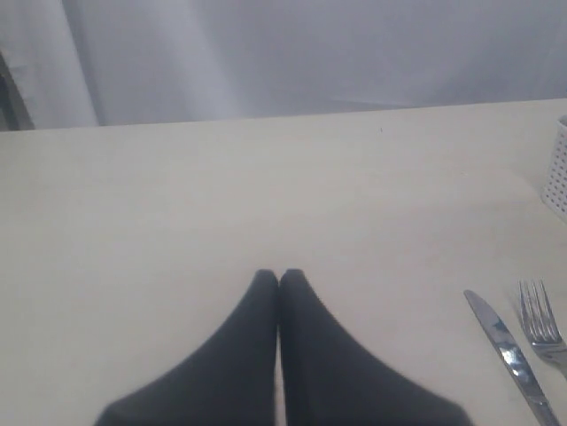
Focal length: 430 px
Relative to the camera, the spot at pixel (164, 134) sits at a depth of 65.1 cm.
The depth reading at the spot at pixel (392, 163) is 55.7 cm.
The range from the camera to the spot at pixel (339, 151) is 58.9 cm.
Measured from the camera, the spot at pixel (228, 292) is 37.5 cm away.
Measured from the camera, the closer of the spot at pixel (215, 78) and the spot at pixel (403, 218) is the spot at pixel (403, 218).
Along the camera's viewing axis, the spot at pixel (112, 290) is 38.2 cm out.
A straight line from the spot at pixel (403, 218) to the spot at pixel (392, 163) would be 12.0 cm long.
